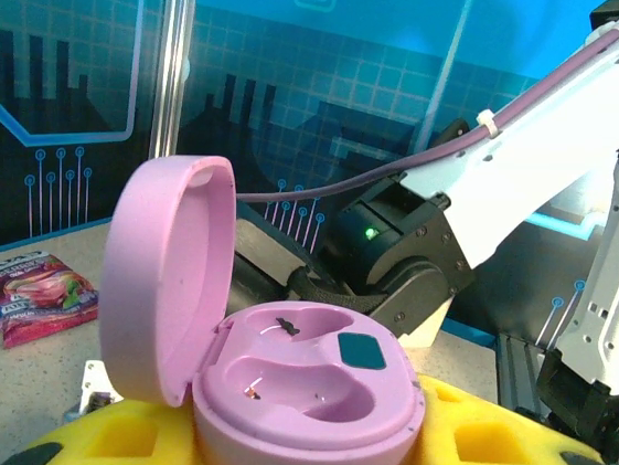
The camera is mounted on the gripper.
> Quick one: depth of the spot at pixel (502, 98) in mm? Number only.
666
> Now find how far the spot at pixel (540, 45) is from the open pink case at pixel (302, 394). Report lengths in mm. Number only.
718
> The spot at pixel (307, 40) and the spot at pixel (129, 303): which one is nearer to the camera?
spot at pixel (129, 303)
> If I'm looking through this camera, how far away is the open pink case at pixel (302, 394) in mm? Number only.
77
> As seen in the photo, which lies farther from the camera: the spot at pixel (82, 464) or the spot at pixel (565, 316)?
spot at pixel (565, 316)
> What's the depth to the spot at pixel (540, 45) in mm? Number only.
634
